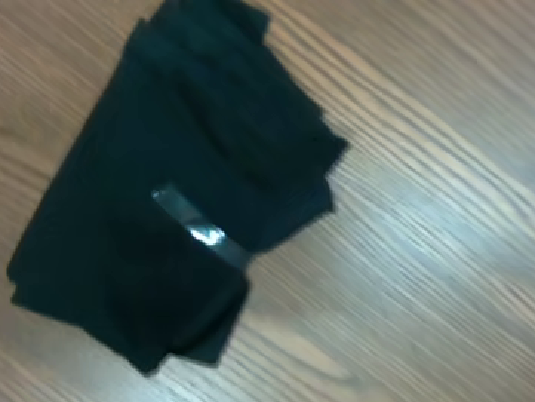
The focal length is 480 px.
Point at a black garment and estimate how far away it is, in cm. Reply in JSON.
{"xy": [206, 126], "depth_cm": 27.5}
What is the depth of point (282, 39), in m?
0.288
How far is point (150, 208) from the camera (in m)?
0.281
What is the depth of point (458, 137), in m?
0.296
